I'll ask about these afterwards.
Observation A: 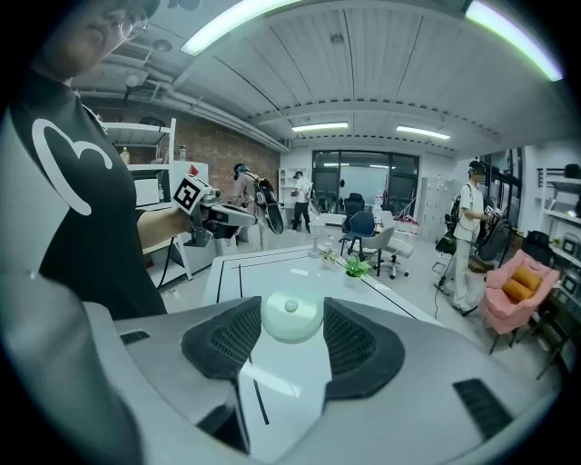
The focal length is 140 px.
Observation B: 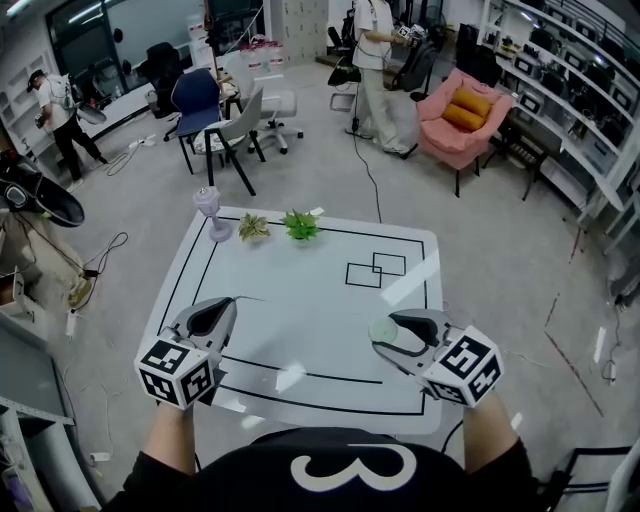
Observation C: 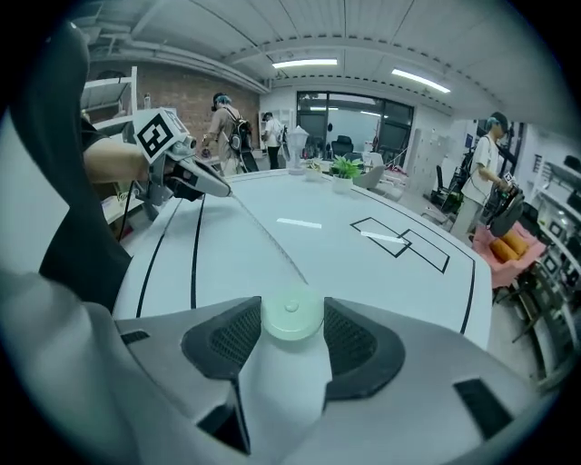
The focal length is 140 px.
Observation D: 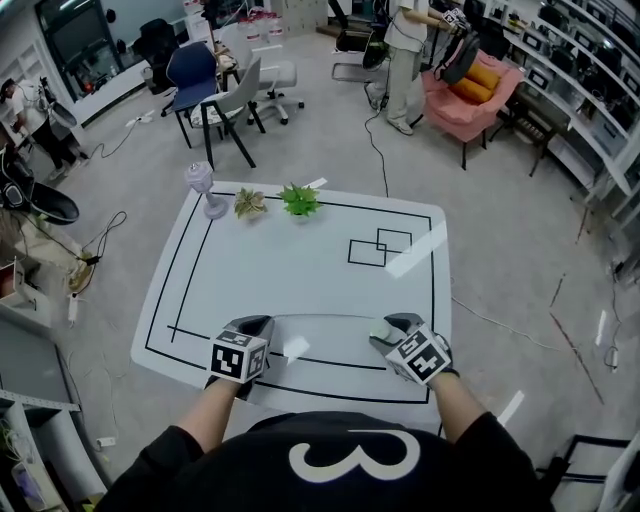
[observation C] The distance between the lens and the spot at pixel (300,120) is 364 cm.
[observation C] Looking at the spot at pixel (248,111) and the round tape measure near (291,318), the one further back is the spot at pixel (248,111).
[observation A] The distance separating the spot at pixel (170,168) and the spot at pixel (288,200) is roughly 383 cm.
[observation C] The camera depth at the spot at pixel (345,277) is 15 cm.
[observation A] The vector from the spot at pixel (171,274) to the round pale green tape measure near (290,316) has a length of 209 cm.
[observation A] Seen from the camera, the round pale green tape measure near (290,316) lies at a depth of 9 cm.
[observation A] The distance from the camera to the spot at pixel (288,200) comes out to 475 cm.
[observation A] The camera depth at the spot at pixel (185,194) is 24 cm.
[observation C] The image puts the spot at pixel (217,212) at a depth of 28 cm.
